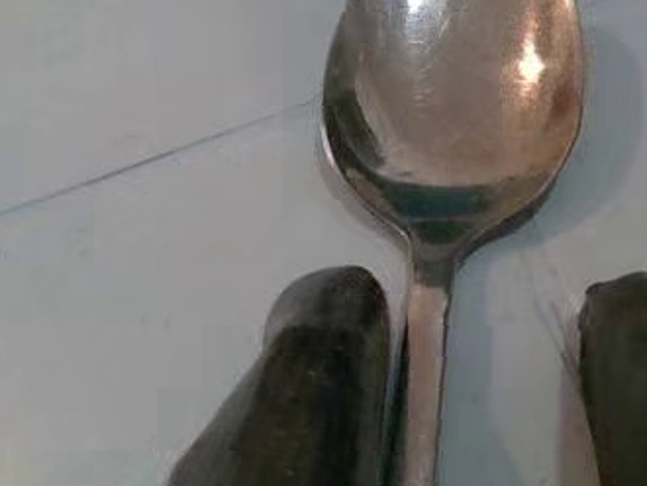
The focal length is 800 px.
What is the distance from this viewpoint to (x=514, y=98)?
0.120 metres

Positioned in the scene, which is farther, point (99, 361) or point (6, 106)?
point (6, 106)

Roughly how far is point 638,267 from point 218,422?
0.193 feet

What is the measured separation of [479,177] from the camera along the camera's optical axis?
0.119m

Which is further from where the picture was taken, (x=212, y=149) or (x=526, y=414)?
(x=212, y=149)

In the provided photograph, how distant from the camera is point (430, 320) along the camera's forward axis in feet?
0.346

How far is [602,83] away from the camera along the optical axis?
129 millimetres

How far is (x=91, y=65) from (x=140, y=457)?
0.275ft

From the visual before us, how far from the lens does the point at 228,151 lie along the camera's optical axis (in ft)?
0.431

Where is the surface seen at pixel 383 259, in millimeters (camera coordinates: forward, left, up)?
(117, -9, -3)

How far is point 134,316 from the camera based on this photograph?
4.41 inches

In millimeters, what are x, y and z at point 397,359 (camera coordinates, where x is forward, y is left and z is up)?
(104, -10, -15)

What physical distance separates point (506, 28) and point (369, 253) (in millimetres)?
42

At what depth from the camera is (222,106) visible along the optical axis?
0.457 feet

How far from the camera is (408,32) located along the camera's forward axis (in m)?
0.127

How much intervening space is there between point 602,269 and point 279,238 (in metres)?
0.046
